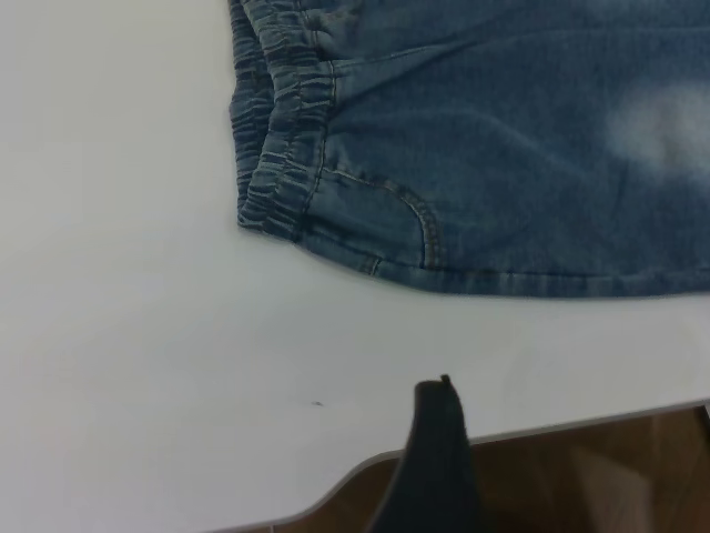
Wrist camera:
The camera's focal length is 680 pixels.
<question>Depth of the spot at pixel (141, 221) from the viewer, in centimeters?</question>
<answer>46.4 centimeters</answer>
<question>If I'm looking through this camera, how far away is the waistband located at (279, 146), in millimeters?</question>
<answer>453 millimeters</answer>
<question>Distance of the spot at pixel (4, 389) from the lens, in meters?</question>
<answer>0.419 meters</answer>
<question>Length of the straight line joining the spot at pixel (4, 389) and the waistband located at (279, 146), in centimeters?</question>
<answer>22.8 centimeters</answer>
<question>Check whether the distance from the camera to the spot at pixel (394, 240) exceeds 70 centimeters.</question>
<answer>Nope</answer>
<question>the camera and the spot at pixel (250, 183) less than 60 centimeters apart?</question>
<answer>Yep</answer>
